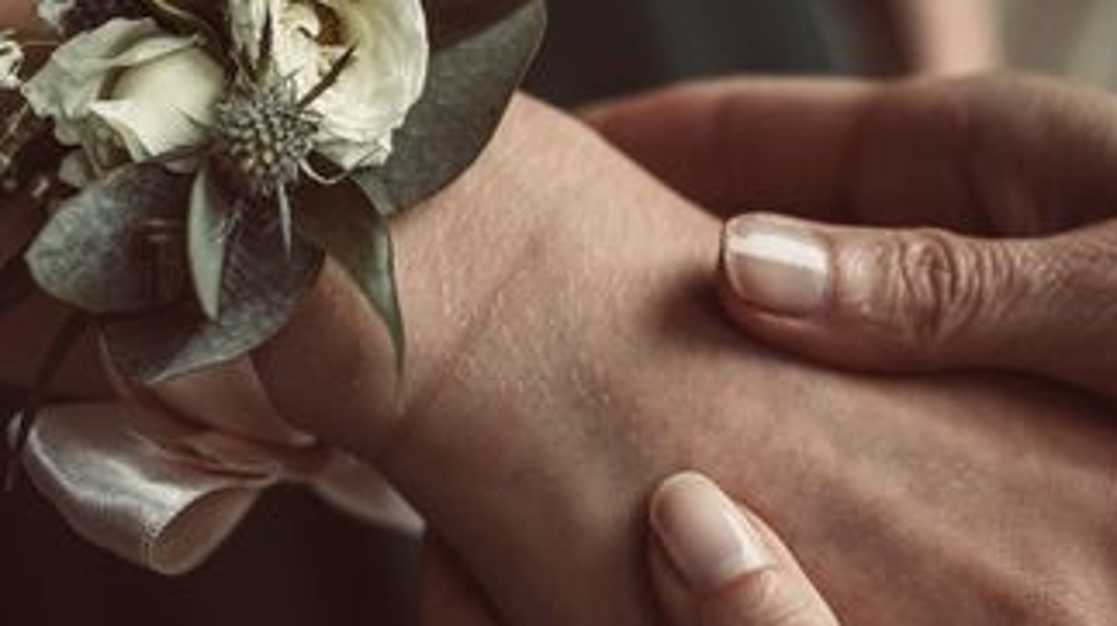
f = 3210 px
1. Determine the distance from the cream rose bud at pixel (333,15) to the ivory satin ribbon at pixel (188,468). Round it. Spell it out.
Seven centimetres.
